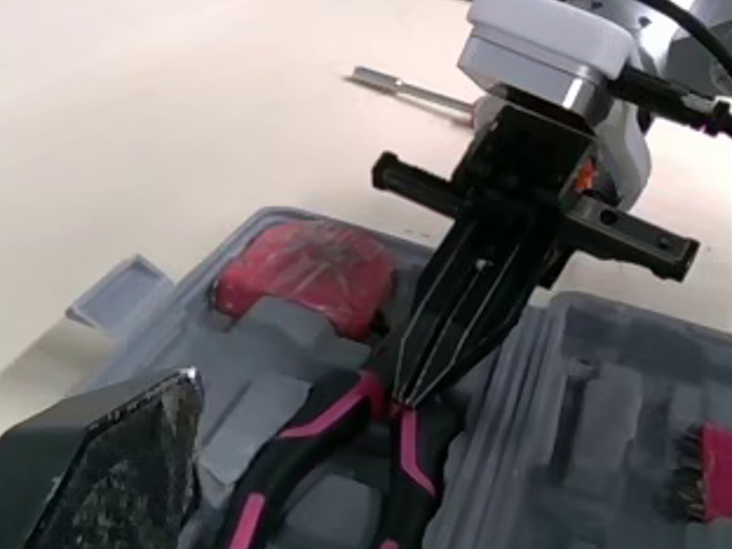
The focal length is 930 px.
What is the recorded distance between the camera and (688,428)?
30.7 cm

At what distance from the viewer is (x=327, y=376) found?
30.1 cm

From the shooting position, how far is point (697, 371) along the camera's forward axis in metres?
0.337

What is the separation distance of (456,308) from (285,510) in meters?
0.087

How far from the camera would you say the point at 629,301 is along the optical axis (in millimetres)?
397

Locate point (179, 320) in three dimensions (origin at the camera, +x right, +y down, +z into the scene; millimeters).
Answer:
(-63, 16, 323)

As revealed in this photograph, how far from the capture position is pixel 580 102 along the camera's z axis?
0.274 metres

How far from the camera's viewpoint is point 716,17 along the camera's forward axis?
334 mm

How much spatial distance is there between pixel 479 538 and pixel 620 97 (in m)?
0.139

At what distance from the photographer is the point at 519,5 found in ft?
0.901

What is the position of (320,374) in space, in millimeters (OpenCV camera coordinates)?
(-14, 33, 308)

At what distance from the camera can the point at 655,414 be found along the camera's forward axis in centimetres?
31.3

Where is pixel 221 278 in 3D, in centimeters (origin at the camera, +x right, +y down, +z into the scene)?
(-5.2, 0.2, 34.3)

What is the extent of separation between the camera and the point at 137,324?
310 mm

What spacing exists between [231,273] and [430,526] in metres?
0.133

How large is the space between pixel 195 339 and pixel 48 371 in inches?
1.92
